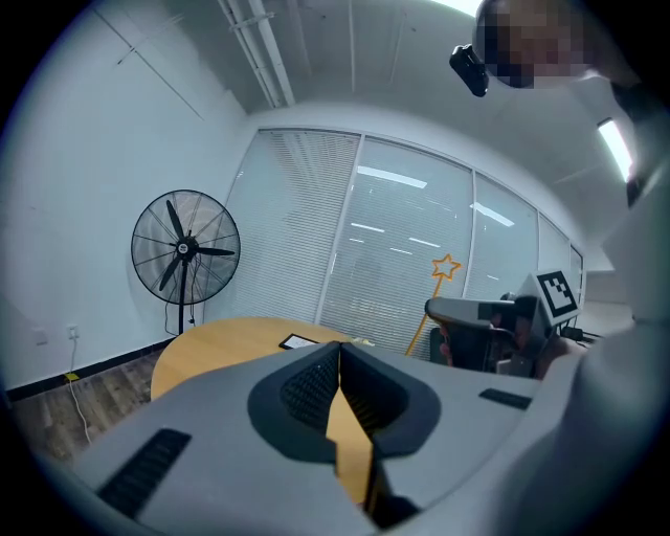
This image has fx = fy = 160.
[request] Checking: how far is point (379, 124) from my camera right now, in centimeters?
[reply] 117.5 cm
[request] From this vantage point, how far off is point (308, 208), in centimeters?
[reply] 119.4 cm
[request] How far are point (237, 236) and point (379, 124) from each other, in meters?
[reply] 1.613 m
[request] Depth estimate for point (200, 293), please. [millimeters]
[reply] 947 mm
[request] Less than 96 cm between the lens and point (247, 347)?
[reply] yes
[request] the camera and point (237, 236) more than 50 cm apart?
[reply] yes
